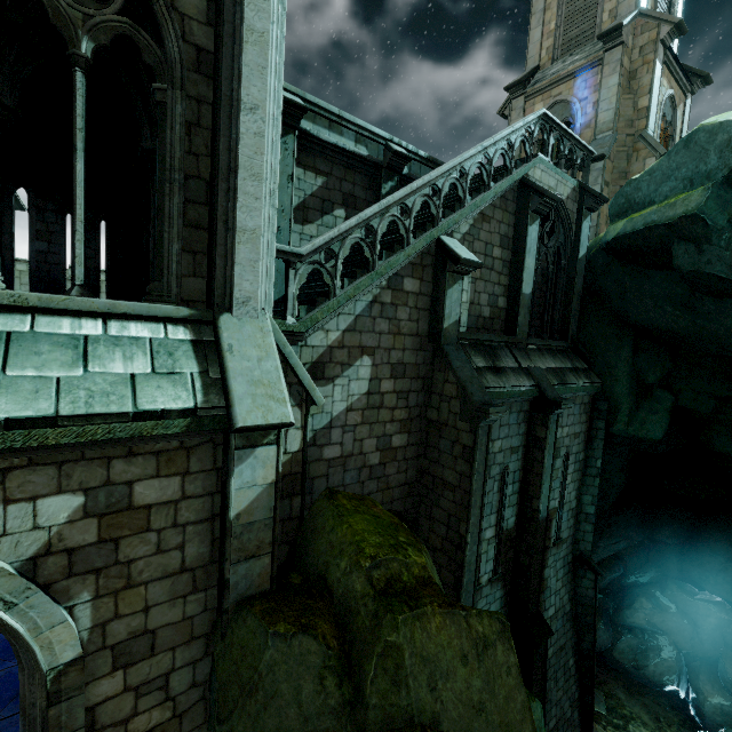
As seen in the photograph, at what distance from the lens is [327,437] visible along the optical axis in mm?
7500

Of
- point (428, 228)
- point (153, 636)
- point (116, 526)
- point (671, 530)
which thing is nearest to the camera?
point (116, 526)

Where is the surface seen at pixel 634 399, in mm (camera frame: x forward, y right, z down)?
(12109, 8874, 1116)

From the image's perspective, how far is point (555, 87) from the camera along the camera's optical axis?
16672 millimetres

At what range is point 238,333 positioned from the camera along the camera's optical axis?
5.04 meters

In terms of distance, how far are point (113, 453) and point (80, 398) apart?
0.74m

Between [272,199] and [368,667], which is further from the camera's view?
[272,199]

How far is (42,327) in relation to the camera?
13.1ft

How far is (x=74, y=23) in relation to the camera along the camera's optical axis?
414 cm

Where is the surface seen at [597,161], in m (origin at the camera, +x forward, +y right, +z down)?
(14.79, 9.36, -8.25)

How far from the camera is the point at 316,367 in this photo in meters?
7.18

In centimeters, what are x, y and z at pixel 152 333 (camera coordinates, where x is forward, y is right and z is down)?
(463, -270, -41)

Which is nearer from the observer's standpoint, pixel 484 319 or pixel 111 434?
pixel 111 434

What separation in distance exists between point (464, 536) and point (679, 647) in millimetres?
17529

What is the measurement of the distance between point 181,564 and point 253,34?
7048 mm

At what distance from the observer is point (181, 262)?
4871 millimetres

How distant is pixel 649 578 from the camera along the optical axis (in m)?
18.0

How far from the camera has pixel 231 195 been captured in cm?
504

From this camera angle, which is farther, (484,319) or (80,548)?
(484,319)

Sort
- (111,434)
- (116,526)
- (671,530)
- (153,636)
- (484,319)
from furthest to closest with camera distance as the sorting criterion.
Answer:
(671,530) > (484,319) > (153,636) > (116,526) > (111,434)

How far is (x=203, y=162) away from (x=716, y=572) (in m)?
24.4

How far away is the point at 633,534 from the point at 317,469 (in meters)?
17.8

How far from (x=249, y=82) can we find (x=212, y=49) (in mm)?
692
